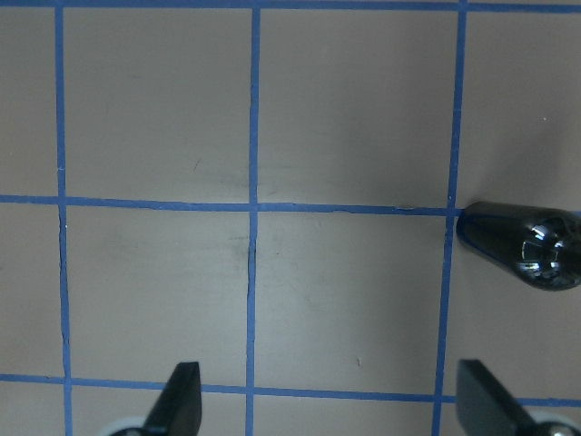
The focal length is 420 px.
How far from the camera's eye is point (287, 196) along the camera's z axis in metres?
0.519

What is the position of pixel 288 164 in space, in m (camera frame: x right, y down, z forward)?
(-0.008, -0.064, 0.515)

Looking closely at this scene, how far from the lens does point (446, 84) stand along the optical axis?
49.8 cm

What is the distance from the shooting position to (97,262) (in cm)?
53.7

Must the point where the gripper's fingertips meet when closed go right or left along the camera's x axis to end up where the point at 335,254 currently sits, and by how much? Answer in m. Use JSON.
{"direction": "right", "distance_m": 0.039}

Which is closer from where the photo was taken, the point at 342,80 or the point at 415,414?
the point at 342,80

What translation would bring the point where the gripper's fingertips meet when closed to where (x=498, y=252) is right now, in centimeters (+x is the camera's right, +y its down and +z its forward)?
(18.2, -2.5, 23.7)

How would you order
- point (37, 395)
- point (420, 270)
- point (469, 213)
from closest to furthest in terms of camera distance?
point (469, 213), point (420, 270), point (37, 395)

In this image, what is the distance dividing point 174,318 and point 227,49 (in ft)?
1.119

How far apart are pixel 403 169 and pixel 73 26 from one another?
0.437 meters

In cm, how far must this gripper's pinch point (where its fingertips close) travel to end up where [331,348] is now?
39.2

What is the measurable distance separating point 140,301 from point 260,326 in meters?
0.159

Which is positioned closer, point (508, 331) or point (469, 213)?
point (469, 213)

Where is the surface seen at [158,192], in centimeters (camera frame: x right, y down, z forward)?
(-17.0, -3.1, 52.4)

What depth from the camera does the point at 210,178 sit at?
0.520 metres

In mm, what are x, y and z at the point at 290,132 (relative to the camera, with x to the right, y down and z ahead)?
(-5, -103, 511)

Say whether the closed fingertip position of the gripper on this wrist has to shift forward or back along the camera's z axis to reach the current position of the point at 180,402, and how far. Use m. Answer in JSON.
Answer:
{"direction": "back", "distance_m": 0.039}

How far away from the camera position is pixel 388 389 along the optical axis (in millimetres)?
538

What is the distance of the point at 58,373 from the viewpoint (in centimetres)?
55.4

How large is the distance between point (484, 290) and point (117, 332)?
47.0 cm

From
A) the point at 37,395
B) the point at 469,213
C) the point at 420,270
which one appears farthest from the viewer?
the point at 37,395

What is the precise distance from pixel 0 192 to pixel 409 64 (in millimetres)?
533

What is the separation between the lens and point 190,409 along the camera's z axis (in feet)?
0.436

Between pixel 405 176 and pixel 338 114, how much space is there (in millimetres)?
111

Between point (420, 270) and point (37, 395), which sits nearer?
point (420, 270)

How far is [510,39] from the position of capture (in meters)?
0.490

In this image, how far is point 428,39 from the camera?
0.494m
